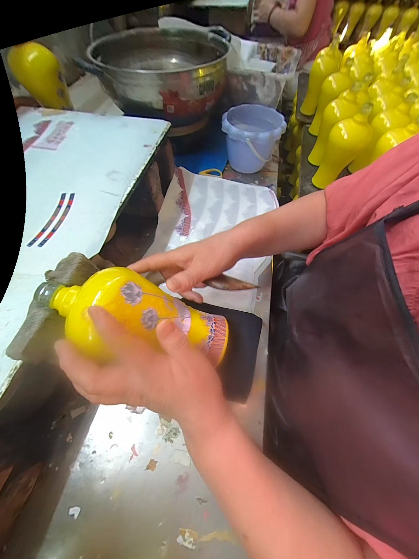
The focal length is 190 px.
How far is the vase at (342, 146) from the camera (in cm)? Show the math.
Endpoints: (369, 104), (316, 188)
Actual size ≈ 28.3 cm
Size in pixels = √((369 - 316)² + (188 - 104)²) = 99 px
Depth = focal length × actual size / size in pixels = 190 × 28.3 / 99 = 54.3 cm
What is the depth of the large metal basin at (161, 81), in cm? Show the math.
Endpoints: (74, 61), (227, 61)
Actual size ≈ 39.1 cm
Size in pixels = 227 - 74 = 153 px
Depth = focal length × actual size / size in pixels = 190 × 39.1 / 153 = 48.6 cm
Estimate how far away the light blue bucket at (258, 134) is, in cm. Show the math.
Endpoints: (253, 104), (253, 173)
Actual size ≈ 18.5 cm
Size in pixels = 173 - 104 = 69 px
Depth = focal length × actual size / size in pixels = 190 × 18.5 / 69 = 50.9 cm
